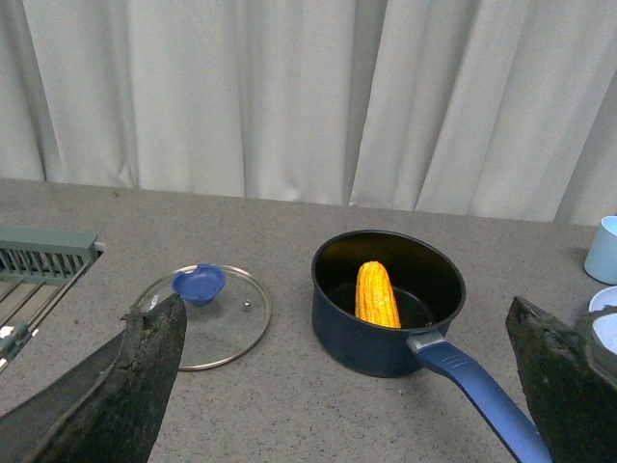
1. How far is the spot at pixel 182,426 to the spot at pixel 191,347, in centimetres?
9.3 cm.
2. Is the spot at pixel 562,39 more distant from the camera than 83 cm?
No.
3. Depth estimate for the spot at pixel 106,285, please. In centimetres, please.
51.7 cm.
